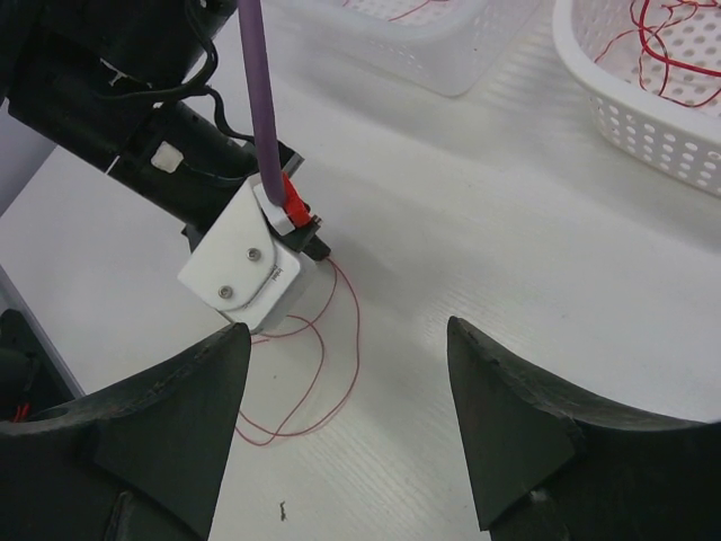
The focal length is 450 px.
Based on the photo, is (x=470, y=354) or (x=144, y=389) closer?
(x=144, y=389)

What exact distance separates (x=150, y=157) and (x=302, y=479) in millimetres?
227

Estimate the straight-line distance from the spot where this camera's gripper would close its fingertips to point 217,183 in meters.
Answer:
0.134

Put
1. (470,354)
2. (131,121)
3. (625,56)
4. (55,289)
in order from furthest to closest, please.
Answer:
(55,289) > (625,56) > (131,121) > (470,354)

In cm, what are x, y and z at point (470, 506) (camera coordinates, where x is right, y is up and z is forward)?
(6.4, -13.8, 26.1)

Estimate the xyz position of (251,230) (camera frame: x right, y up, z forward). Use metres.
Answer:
(-0.046, 0.018, 0.184)

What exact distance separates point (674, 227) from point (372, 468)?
0.243 metres

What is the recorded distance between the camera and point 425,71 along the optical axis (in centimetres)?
33.6

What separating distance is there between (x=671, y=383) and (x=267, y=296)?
0.225 m

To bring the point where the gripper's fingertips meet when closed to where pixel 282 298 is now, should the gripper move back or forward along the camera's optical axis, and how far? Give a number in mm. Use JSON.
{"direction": "forward", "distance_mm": 39}

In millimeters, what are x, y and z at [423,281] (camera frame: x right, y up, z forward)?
(44, -5, 323)

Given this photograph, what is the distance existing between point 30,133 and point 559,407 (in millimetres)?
734

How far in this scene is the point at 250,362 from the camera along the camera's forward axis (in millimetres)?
356

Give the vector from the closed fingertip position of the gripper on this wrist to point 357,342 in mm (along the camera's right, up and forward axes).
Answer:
(2, -31, 177)

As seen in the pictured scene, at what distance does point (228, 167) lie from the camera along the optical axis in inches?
9.46

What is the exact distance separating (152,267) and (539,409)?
437 mm

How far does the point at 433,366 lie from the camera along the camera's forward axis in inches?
11.76

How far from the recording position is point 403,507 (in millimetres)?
275

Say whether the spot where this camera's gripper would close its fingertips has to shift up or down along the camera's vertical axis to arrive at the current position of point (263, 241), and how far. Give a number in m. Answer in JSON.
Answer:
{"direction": "up", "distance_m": 0.032}

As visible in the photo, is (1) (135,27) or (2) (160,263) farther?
(2) (160,263)

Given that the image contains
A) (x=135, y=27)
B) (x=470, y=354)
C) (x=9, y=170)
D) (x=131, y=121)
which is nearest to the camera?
(x=470, y=354)

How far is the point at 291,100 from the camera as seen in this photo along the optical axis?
44.6 centimetres

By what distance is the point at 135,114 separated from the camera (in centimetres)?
20.5

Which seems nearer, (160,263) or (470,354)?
(470,354)

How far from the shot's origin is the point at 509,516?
87 mm

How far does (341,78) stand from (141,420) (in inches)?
16.23

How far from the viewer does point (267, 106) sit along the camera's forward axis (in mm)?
162
